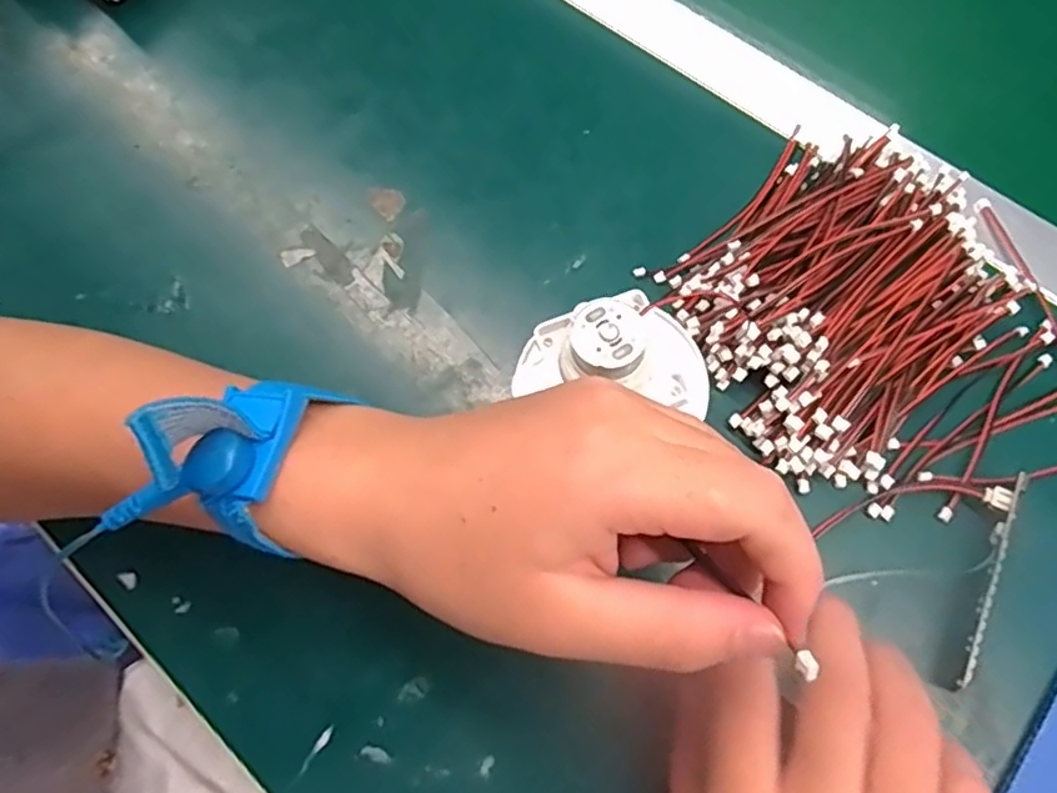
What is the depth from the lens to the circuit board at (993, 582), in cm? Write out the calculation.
Opposite edges: (1019, 472), (958, 692)
Actual span parallel to the image plane ≈ 8.6 cm
Apparent span = √((1019 - 958)² + (692 - 472)²) = 228 px
Focal length ≈ 730 px
Depth = focal length × actual span / apparent span = 730 × 8.6 / 228 = 27.5 cm
